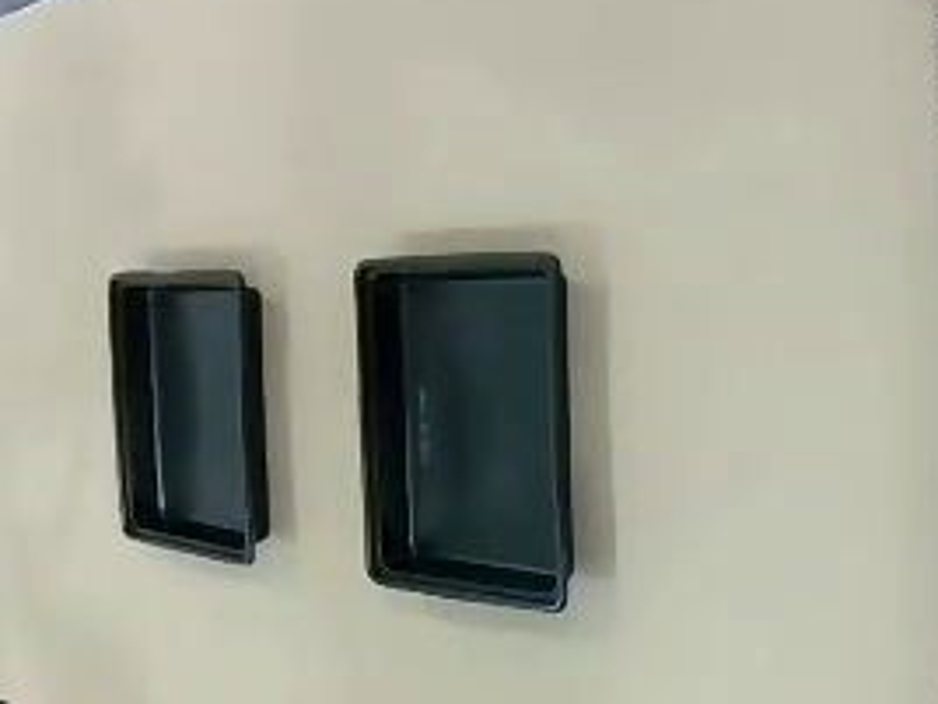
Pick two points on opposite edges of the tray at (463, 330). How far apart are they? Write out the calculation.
Actual span ≈ 19.0 cm
Edges: (460, 256), (469, 599)
Apparent span = sqrt((469 - 460)^2 + (599 - 256)^2) = 343 px
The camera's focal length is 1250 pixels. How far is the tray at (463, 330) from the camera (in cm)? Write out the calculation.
Distance = focal length * actual span / apparent span = 1250 * 19.0 / 343 = 69.2 cm
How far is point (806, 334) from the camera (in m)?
0.590
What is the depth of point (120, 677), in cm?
95.4
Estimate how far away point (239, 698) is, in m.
0.874
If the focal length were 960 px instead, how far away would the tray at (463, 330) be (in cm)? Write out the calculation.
Distance = focal length * actual span / apparent span = 960 * 19.0 / 343 = 53.2 cm
